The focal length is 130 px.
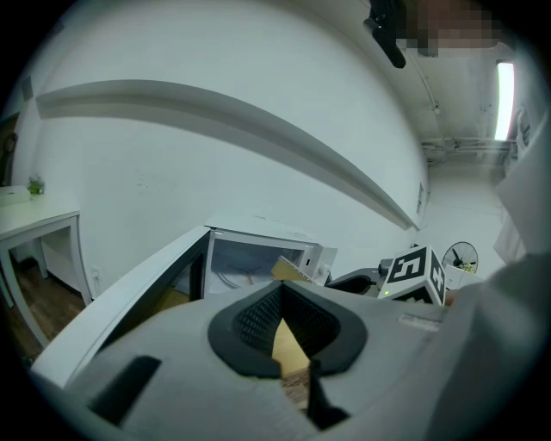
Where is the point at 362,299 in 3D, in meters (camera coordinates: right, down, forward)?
(0.055, 0.052, 0.068)

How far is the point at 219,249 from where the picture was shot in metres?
0.564

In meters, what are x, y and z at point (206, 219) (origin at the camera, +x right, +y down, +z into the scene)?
(-0.383, -0.002, 0.641)

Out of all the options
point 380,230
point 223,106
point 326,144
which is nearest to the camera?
point 223,106

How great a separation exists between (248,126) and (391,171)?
1339 mm

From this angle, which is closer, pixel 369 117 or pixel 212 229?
pixel 212 229

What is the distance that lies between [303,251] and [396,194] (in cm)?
142.7

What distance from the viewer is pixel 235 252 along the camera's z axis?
1.893 feet

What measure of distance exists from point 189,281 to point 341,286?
33.1cm

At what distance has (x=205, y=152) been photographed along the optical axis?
584 millimetres

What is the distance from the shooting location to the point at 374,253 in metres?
1.349

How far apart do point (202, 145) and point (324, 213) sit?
2.898ft

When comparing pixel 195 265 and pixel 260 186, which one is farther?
pixel 260 186

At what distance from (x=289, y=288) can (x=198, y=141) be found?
0.784m

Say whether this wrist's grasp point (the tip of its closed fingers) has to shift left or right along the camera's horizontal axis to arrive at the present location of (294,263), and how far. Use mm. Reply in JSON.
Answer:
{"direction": "right", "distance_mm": 50}

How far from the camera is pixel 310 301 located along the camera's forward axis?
7.5 cm

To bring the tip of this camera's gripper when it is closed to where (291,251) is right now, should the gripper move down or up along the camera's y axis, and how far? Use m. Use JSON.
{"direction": "down", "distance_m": 0.069}

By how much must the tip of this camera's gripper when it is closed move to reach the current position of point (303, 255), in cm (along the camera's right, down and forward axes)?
(7.8, 6.7, 31.4)

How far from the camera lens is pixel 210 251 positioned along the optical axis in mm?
307

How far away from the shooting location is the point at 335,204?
37.66 inches

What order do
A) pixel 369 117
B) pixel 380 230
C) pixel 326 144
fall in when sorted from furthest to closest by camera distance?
pixel 380 230, pixel 369 117, pixel 326 144

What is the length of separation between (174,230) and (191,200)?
0.622 feet

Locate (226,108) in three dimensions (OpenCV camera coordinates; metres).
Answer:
(-0.266, -0.576, 0.528)

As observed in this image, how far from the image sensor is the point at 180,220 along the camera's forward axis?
591 mm

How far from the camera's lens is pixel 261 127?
2.162 feet

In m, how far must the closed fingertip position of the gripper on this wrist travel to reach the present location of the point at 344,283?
0.179
